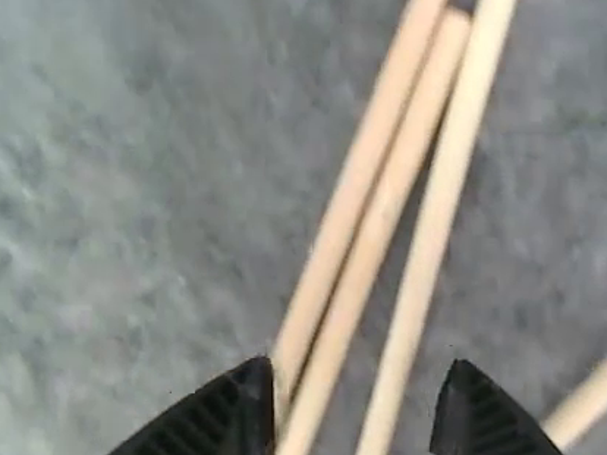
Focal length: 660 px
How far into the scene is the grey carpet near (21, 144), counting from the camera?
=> 0.136 meters.
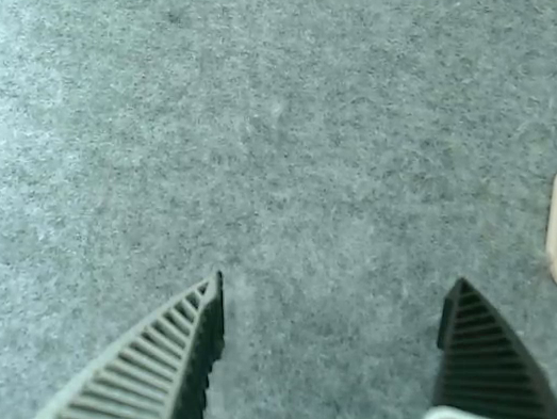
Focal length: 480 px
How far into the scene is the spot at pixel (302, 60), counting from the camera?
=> 0.213 meters.
